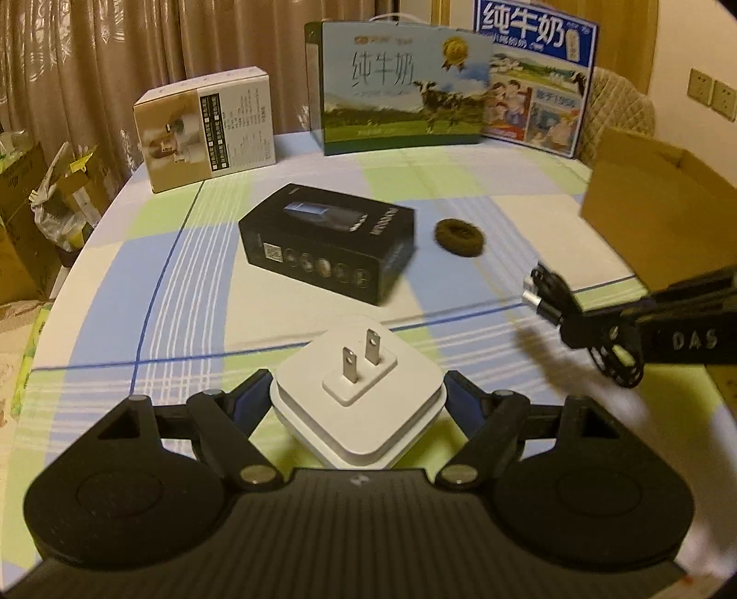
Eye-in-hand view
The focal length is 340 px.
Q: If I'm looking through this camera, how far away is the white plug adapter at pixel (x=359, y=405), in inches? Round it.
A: around 5 in
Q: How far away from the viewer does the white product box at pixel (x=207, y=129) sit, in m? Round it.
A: around 0.37 m
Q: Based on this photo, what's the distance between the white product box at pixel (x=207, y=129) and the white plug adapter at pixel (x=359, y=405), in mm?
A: around 406 mm
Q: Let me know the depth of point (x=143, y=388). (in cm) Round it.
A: around 20 cm
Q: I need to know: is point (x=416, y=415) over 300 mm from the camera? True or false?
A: false
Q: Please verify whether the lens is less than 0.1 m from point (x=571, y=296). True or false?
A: false
